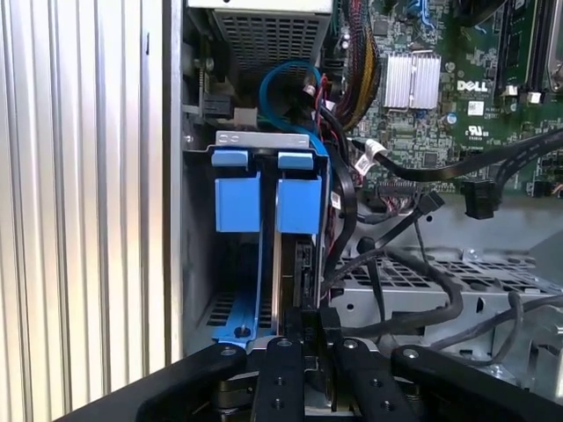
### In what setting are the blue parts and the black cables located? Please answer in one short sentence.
They are inside an open computer case.

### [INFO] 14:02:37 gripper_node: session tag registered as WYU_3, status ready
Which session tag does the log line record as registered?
The tag is WYU_3.

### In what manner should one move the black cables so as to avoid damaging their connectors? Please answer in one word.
Gently

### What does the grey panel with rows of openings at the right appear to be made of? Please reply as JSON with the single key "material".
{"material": "metal"}

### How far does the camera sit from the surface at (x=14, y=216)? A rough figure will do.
32 cm.

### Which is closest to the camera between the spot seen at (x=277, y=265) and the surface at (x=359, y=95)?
The spot seen at (x=277, y=265).

